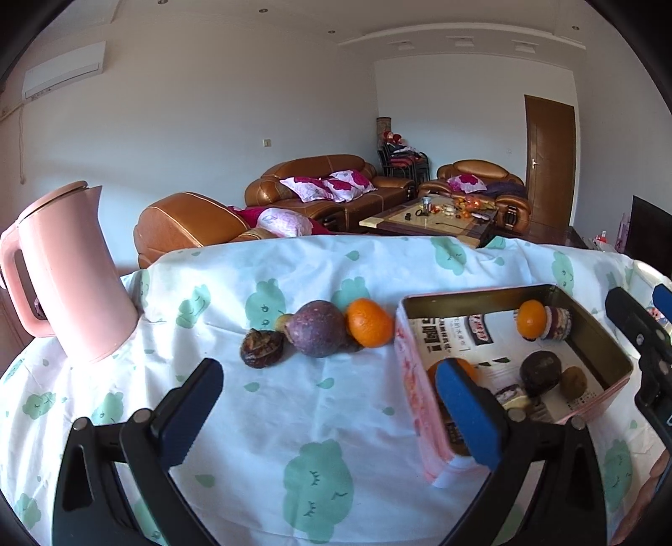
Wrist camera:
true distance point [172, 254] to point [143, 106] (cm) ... 224.6
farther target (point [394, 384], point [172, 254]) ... point [172, 254]
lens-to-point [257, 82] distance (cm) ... 206.6
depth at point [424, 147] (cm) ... 365.6
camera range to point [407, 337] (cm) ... 18.0
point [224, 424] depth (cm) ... 16.5
